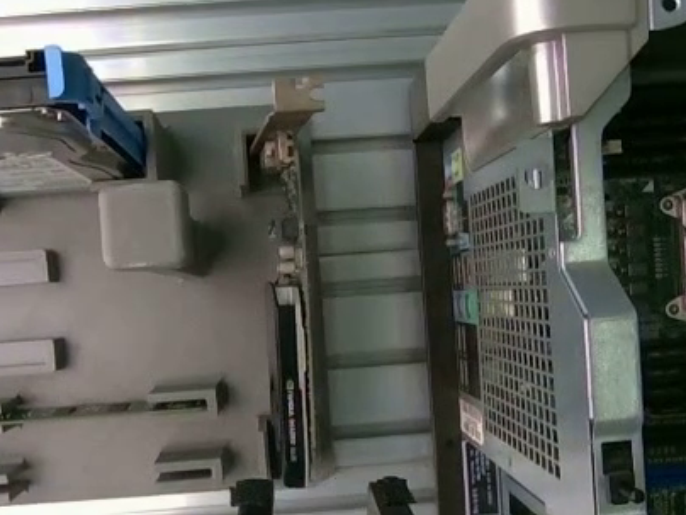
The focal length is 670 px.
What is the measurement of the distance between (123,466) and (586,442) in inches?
9.66

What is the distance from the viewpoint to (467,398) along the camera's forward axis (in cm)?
34.1

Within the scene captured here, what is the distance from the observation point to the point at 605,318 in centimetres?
21.0

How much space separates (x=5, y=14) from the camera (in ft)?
1.194

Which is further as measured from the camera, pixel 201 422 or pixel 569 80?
pixel 201 422

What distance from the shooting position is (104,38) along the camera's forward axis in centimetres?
36.8

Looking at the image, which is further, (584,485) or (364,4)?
(364,4)

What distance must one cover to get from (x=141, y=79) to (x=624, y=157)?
0.264m

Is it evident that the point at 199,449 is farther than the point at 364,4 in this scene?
No

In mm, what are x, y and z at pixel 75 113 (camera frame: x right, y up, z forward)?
(-91, 49, 223)

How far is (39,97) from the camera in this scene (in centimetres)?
21.0

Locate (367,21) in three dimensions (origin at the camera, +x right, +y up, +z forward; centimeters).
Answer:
(1.3, 13.1, 38.1)

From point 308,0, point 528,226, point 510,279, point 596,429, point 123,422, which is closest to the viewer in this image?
point 596,429

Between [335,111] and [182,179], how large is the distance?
0.304ft

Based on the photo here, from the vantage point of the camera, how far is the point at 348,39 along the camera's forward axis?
38.0 cm

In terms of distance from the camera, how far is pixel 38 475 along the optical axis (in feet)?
1.132

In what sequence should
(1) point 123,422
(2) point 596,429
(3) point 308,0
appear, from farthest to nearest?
(3) point 308,0, (1) point 123,422, (2) point 596,429

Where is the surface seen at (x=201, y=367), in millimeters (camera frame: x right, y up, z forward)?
(-77, -60, 357)

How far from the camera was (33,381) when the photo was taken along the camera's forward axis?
34.7cm

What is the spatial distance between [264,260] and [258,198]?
1.35 inches

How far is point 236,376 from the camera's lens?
0.360 meters

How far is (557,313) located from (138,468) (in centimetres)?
23.9

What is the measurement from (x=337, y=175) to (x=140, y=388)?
0.522 feet
